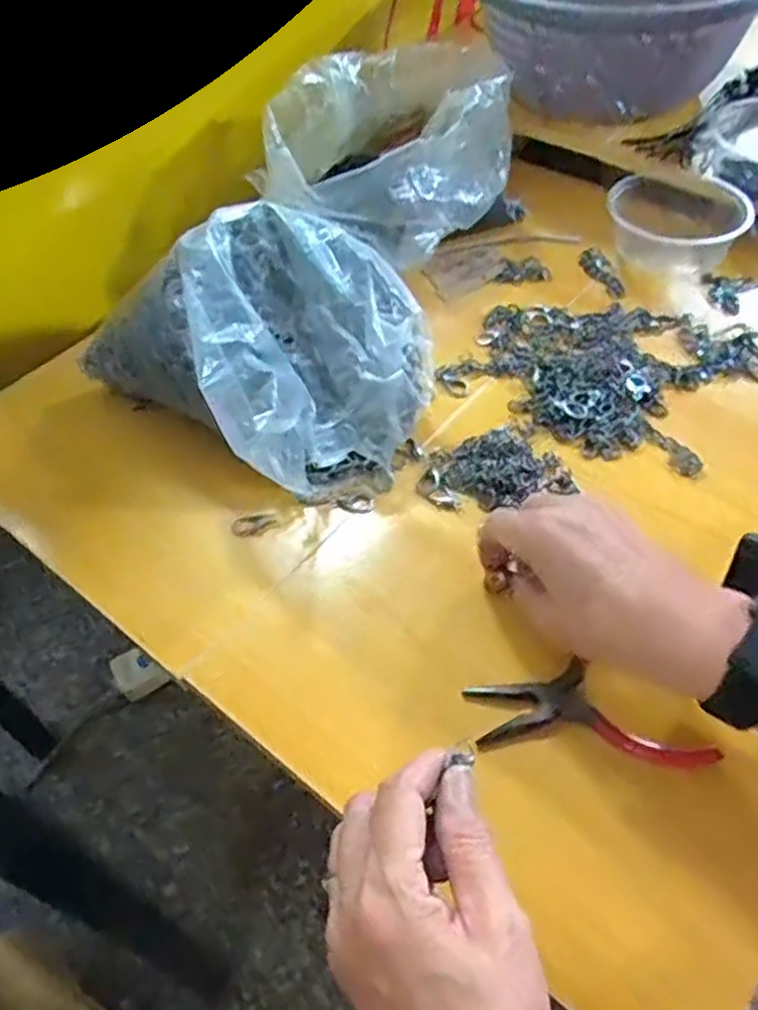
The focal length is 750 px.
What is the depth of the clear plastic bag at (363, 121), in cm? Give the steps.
Edge pixels: (252, 176), (509, 176)
True span ~ 22.3 cm
Span in the image = 509 - 252 = 257 px
Depth = focal length * true span / span in the image = 750 * 22.3 / 257 = 65.1 cm
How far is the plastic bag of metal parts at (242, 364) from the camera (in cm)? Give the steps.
Edge pixels: (152, 269), (415, 422)
True span ~ 20.3 cm
Span in the image = sqrt((415 - 152)**2 + (422 - 269)**2) = 304 px
Depth = focal length * true span / span in the image = 750 * 20.3 / 304 = 50.1 cm
